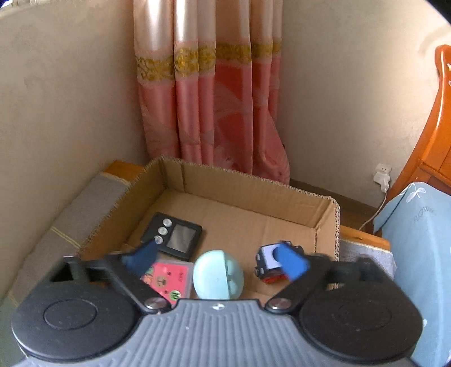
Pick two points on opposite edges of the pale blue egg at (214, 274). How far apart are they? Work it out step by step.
Physical size ≈ 5.1 cm
Edges: (192, 274), (243, 274)
Size in pixels = 243 − 192 = 51 px
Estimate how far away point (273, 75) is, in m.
0.632
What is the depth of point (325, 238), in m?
0.229
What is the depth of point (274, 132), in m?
0.781
